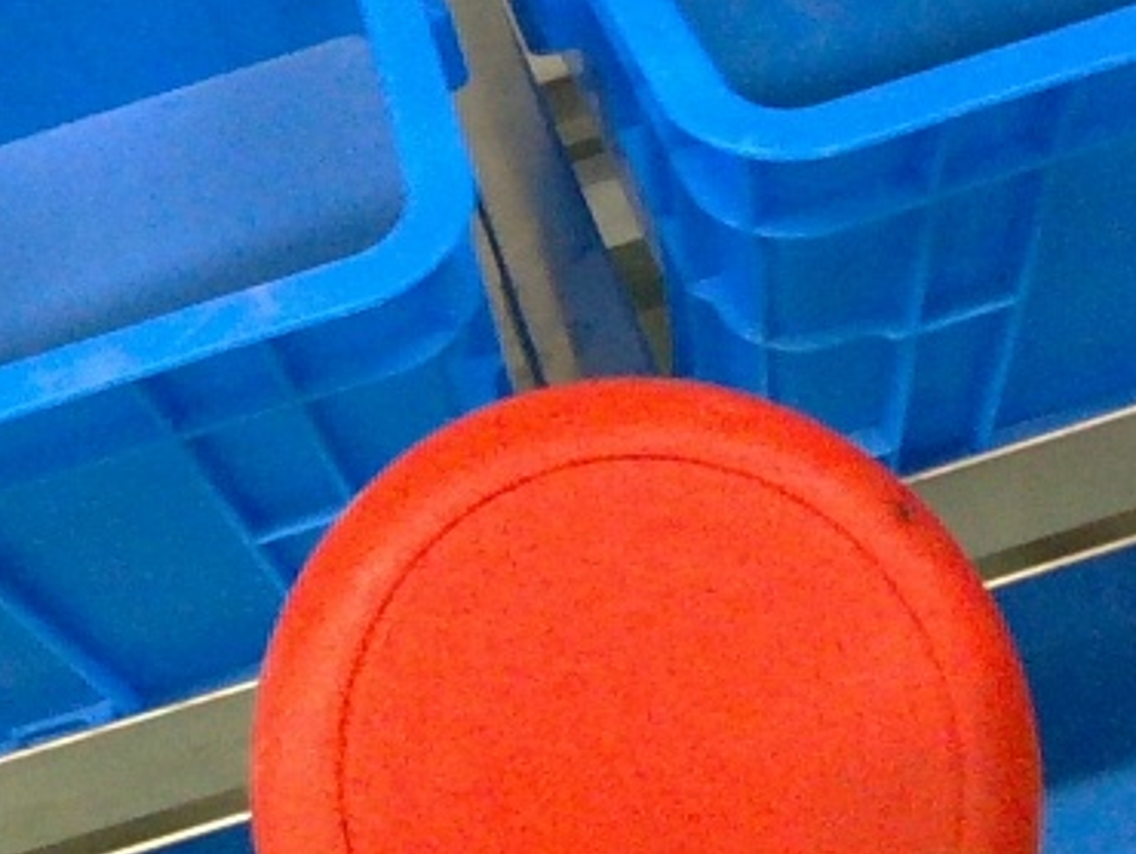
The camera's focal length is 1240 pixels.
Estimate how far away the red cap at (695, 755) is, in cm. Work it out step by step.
Actual size ≈ 3.9 cm
Edges: (256, 755), (1036, 755)
Size in the image = 1036 - 256 = 780 px
Distance = focal length · actual size / size in the image = 1240 · 3.9 / 780 = 6.2 cm
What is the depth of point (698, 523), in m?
0.061
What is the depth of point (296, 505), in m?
0.303
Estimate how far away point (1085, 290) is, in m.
0.311
